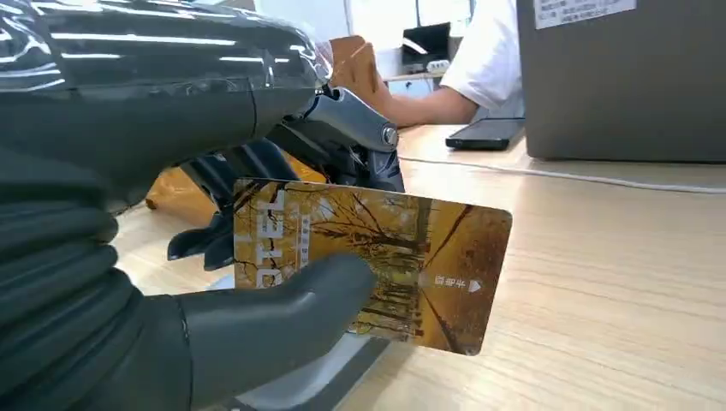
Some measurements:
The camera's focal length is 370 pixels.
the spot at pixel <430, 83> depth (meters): 2.42
